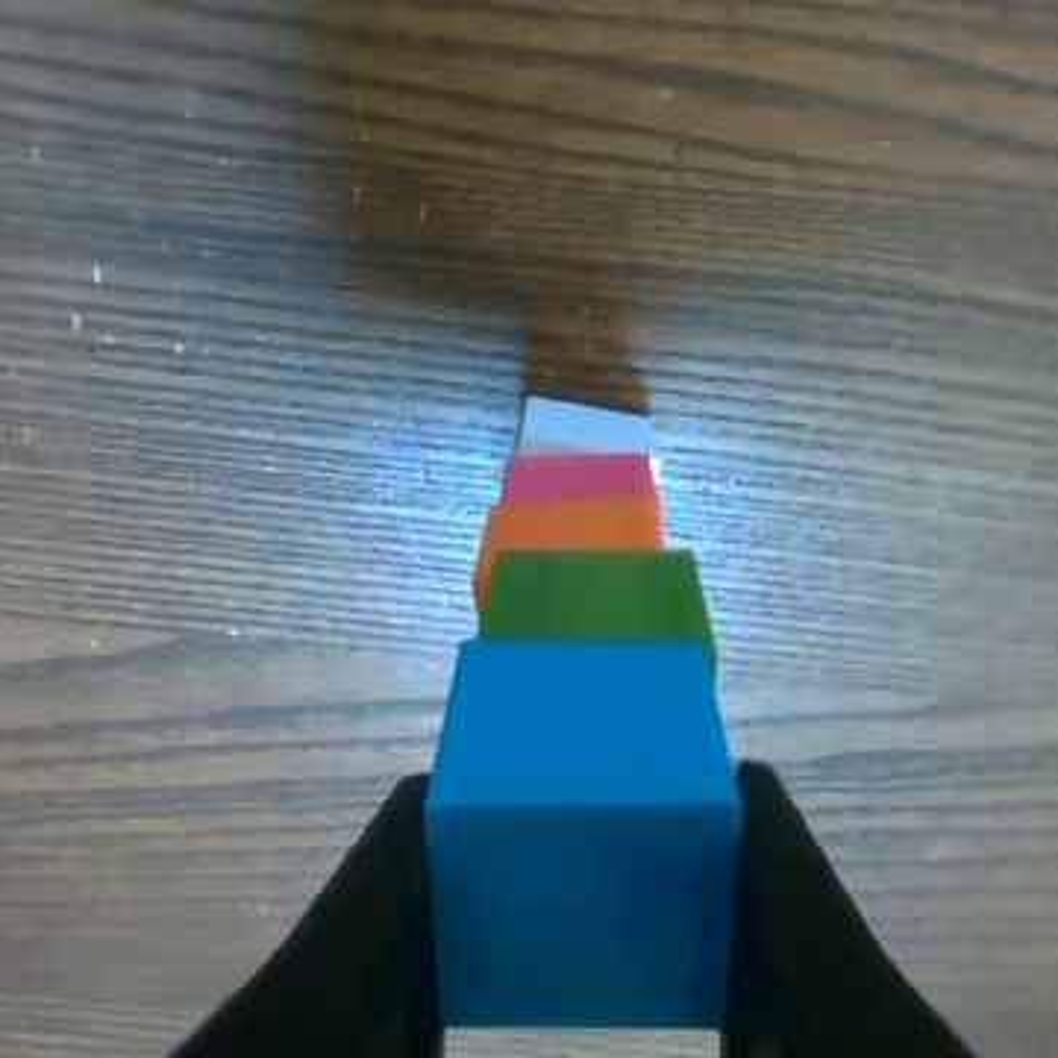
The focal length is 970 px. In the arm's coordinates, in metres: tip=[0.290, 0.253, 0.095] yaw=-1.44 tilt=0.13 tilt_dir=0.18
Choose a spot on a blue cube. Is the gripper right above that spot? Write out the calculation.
Blue cube: at (586, 794)
Going straight down, the gripper lands at: (560, 834)
Error right in the picture ~ 0.002 m
Error up in the picture ~ 0.017 m
Picture right, in the arm's axes = (cos(yaw), sin(yaw)) = (cos(-1.44), sin(-1.44)) = (0.130, -0.991)
Picture up, in the arm's axes = (-sin(yaw), cos(yaw)) = (0.991, 0.130)
Move = error right * picture right + error up * picture up = 0.002 * (0.130, -0.991) + 0.017 * (0.991, 0.130) = (0.017, 0.000) m
New position = tip + move = (0.290, 0.253) + (0.017, 0.000) = (0.307, 0.253) m
Length of the move = sqrt(0.017**2 + 0.000**2) = 0.017 m
Lined up (within 0.02 m)? 0.017 < 0.02, so yes
